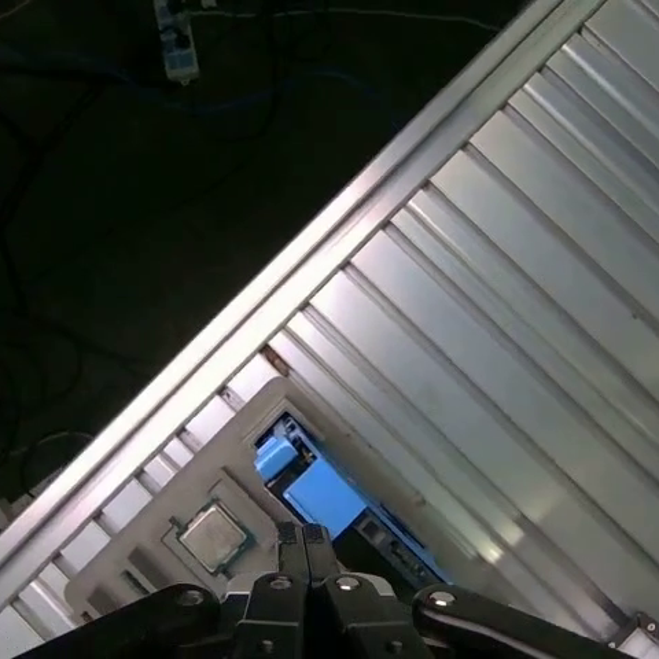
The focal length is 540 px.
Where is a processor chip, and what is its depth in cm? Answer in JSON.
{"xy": [213, 536], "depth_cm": 34.5}
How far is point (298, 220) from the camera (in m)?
1.222
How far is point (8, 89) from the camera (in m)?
1.234
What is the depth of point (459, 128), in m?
0.377
